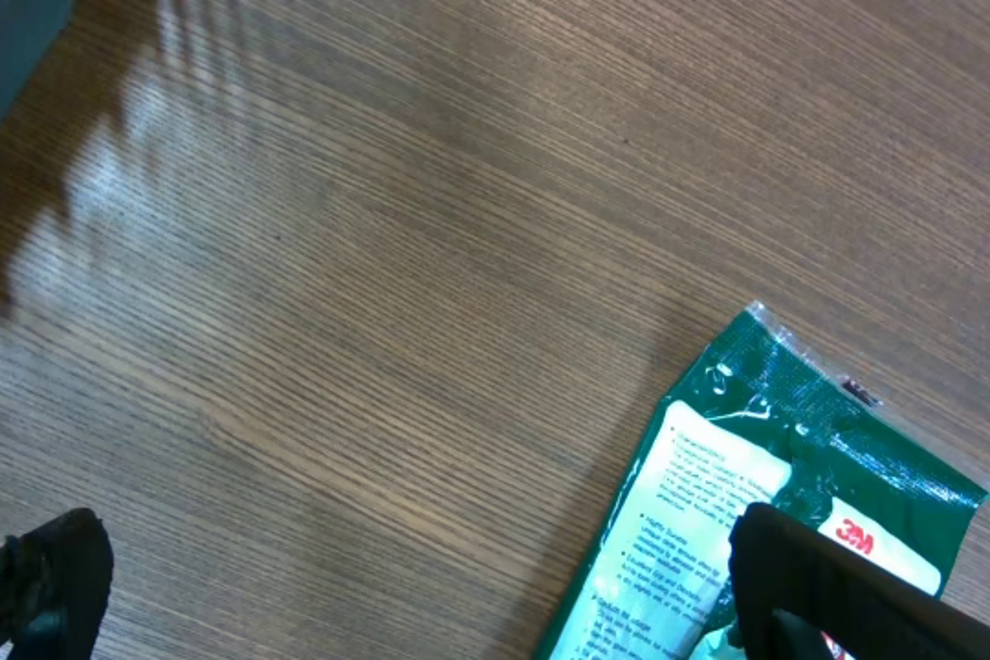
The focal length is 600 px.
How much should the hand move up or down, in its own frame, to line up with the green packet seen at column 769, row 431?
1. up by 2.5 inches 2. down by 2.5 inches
2. down by 2.5 inches
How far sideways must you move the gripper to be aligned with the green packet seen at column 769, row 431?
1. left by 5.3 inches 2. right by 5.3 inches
2. right by 5.3 inches
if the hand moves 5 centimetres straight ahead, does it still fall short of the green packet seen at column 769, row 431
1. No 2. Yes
2. Yes
